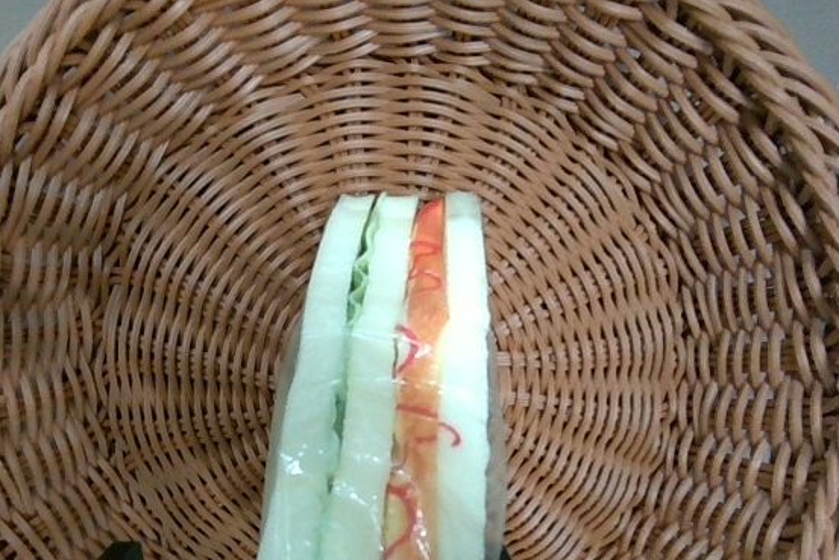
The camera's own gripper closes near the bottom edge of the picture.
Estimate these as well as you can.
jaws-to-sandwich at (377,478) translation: 1.6 cm to the right, then 3.2 cm up, then 2.8 cm back.
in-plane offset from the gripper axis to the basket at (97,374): 8.4 cm to the left, then 4.0 cm up.
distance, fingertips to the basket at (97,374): 11.2 cm.
